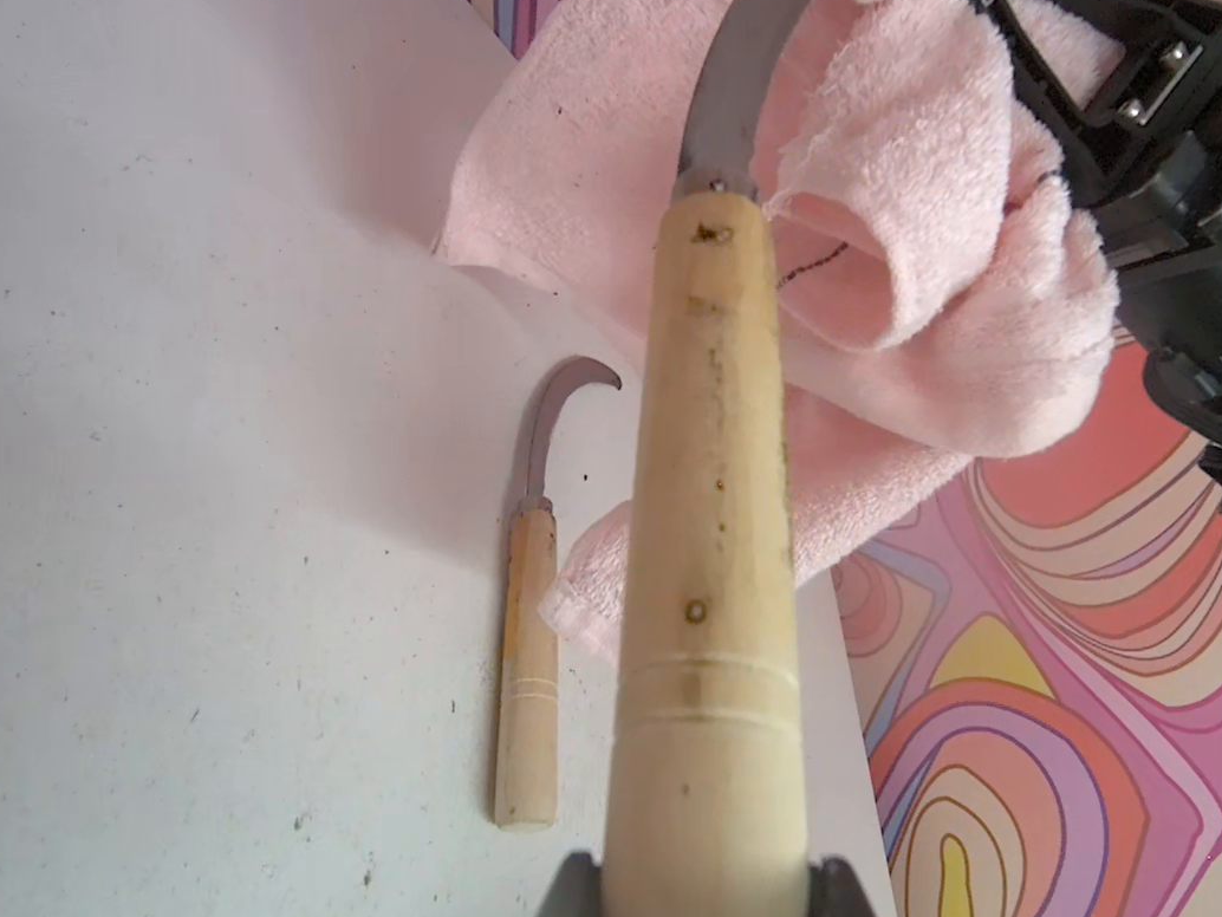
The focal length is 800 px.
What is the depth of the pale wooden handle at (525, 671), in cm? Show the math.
Real span: about 12.6 cm
Edges: (525, 829), (527, 511)
Span in the image = sqrt((527 - 525)^2 + (829 - 511)^2) = 318 px
Depth = focal length * real span / span in the image = 800 * 12.6 / 318 = 31.7 cm
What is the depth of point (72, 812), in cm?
18.9
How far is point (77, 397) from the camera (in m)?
0.217
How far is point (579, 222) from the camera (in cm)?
27.0
